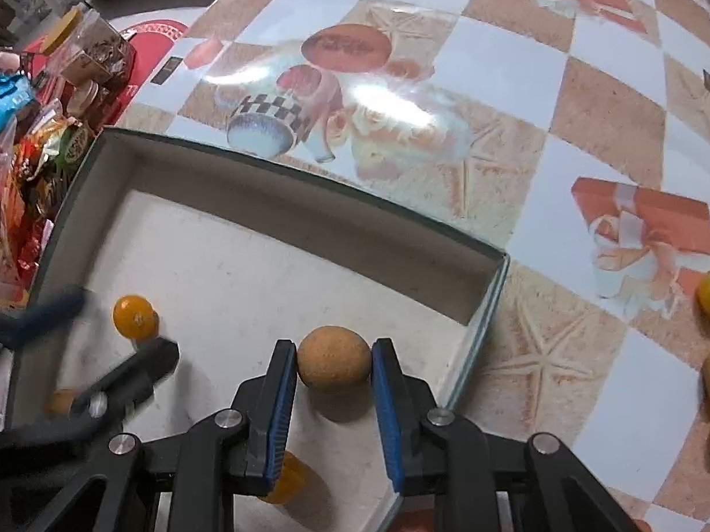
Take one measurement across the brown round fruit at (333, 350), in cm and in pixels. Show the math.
Physical span ≈ 2.3 cm
Endpoints: (333, 325), (333, 393)
Apparent span = 393 - 325 = 68 px
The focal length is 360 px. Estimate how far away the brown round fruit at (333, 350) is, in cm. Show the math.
Depth = focal length * physical span / apparent span = 360 * 2.3 / 68 = 12.2 cm
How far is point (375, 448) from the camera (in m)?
0.12
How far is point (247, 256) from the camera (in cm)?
15.4
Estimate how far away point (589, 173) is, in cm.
12.5
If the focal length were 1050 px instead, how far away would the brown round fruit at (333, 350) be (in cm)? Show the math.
Depth = focal length * physical span / apparent span = 1050 * 2.3 / 68 = 35.5 cm
